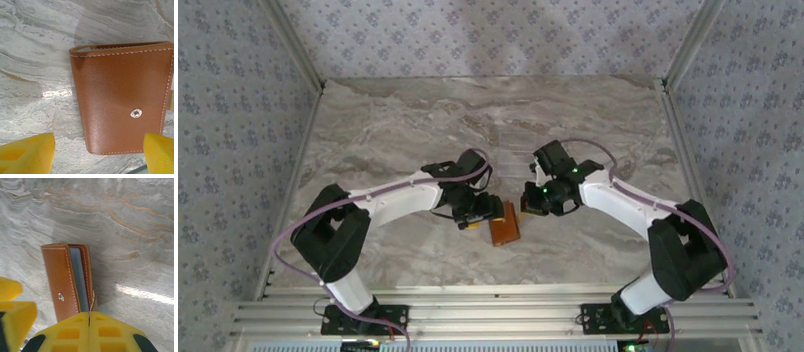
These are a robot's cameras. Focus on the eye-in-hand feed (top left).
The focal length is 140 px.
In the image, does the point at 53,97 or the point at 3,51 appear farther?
the point at 53,97

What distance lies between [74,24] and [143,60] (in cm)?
5.4

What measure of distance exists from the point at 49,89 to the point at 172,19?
0.437 ft

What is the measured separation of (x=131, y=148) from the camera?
5.32 inches

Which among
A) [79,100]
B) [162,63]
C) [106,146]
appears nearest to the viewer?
[162,63]

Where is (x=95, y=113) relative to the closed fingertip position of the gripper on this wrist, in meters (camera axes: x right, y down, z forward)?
(-0.001, -0.014, 0.024)

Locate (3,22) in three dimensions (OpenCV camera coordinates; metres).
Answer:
(-0.050, -0.038, 0.088)

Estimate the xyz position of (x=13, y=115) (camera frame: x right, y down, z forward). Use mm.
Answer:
(-57, 22, 114)

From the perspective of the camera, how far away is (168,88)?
103 mm

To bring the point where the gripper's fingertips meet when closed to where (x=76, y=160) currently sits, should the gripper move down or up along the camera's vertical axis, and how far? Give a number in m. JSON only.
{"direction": "down", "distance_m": 0.051}

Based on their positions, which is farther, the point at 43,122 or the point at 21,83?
the point at 43,122

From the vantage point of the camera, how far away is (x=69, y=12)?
0.098 m

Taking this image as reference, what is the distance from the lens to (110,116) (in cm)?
11.7

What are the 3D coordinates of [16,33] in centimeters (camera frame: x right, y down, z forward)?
(-4.4, -3.4, 9.2)

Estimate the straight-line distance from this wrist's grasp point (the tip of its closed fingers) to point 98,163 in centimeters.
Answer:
11.3

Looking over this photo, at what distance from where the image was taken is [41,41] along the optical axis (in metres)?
0.100

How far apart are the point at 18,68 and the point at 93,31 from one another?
0.061 m

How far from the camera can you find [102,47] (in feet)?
0.350

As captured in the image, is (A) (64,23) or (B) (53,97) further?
(B) (53,97)

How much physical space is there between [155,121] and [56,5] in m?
0.117

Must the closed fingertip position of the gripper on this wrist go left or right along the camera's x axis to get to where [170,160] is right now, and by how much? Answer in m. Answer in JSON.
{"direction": "right", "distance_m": 0.028}

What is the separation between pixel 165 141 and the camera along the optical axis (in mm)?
73

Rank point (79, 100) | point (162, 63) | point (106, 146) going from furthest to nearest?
point (106, 146), point (79, 100), point (162, 63)

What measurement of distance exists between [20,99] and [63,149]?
0.237ft

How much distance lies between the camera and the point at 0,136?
0.118 metres

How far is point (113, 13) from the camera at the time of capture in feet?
0.358

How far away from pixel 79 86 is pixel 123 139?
66 mm
